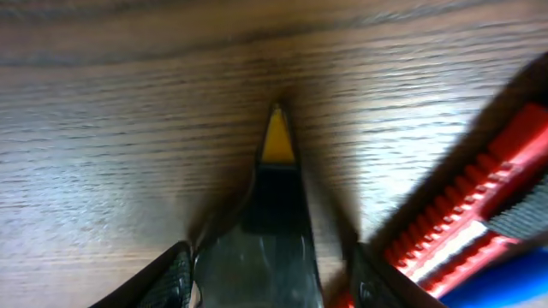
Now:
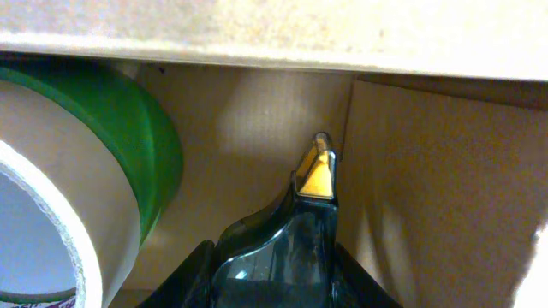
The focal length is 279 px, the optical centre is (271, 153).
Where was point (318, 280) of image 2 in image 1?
moved
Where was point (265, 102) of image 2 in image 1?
out of view
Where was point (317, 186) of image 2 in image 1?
moved
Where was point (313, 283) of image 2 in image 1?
moved
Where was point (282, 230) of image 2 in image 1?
moved
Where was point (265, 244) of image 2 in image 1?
moved
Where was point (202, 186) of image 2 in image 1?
out of view
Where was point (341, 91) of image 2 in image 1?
out of view
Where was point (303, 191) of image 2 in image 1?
moved
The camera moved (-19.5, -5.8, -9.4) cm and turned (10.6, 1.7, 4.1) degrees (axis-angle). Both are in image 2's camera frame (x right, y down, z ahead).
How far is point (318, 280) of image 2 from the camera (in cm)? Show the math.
Match in image 1: it moved, so can't triangulate
Depth ≈ 7.7 cm
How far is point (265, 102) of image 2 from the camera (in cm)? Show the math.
Match in image 1: out of view, so can't triangulate
Depth ≈ 13.4 cm
